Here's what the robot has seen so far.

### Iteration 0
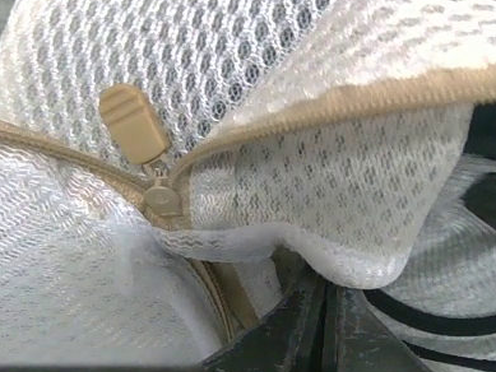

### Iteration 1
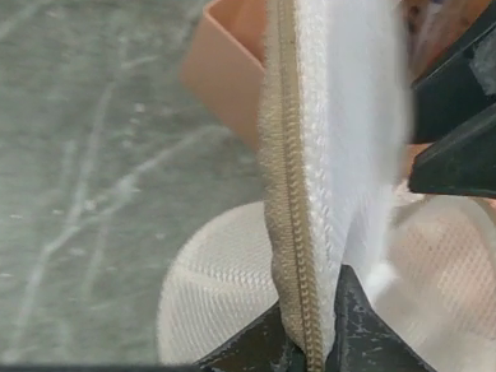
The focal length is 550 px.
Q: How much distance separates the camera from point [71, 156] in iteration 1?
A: About 39.9 centimeters.
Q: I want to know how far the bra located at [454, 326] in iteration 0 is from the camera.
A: The camera is 13.8 centimeters from the bra located at [454, 326] in iteration 0.
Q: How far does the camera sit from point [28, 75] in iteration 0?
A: The depth is 14.5 centimeters.
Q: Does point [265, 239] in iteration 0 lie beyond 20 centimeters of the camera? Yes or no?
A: no
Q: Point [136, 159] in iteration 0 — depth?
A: That's 13.2 centimeters.
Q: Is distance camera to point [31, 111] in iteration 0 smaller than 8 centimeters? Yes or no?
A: no
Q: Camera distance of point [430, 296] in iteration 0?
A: 13.8 centimeters or so.
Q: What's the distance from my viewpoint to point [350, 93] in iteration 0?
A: 9.0 centimeters.
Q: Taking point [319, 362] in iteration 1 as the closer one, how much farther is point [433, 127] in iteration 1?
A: It's 13.9 centimeters deeper.
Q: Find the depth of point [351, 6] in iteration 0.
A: Point [351, 6] in iteration 0 sits about 9.8 centimeters away.
